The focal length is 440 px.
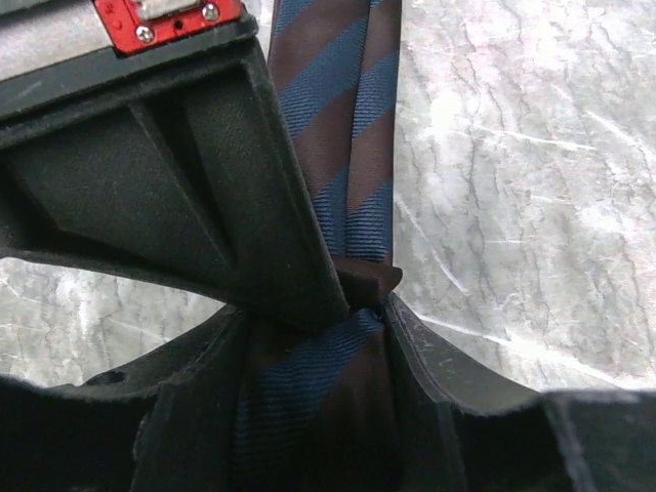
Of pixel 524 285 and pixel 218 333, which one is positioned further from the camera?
pixel 524 285

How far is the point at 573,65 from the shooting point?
16.7cm

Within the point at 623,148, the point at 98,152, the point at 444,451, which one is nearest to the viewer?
the point at 444,451

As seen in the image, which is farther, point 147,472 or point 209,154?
point 209,154

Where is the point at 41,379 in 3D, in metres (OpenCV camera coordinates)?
(-0.106, 0.049, 0.165)

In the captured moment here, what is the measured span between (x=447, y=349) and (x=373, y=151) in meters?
0.09

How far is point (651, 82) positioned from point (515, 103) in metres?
0.05

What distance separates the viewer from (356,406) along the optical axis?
0.434 ft

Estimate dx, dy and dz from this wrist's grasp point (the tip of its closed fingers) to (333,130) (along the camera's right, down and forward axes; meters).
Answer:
(0.004, -0.061, 0.015)

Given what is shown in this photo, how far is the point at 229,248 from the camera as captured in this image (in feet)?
0.35

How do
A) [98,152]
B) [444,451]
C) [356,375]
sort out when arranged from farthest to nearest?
[356,375], [98,152], [444,451]

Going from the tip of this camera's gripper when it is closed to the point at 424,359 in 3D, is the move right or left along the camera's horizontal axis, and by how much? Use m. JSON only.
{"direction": "right", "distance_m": 0.021}

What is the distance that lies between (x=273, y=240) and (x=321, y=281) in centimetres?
1.9

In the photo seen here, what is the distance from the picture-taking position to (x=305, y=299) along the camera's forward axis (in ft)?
0.40

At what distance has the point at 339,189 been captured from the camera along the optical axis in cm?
15.8

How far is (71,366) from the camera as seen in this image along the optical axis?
165 mm

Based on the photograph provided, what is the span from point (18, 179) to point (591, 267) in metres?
0.16

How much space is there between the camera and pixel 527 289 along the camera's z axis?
5.83 inches

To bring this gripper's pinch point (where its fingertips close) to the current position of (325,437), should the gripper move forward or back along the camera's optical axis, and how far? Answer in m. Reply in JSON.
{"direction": "back", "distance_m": 0.019}

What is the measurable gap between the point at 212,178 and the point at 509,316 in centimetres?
10.7

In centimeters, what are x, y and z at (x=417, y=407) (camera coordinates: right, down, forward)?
(1.7, 3.1, 8.3)

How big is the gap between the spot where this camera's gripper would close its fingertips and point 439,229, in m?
0.05

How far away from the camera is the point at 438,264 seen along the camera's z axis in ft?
0.51

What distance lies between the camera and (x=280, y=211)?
101 mm

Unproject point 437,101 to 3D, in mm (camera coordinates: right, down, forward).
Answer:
(43, -56, 171)

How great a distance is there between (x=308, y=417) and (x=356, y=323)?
0.03m

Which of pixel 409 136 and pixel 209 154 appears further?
pixel 409 136
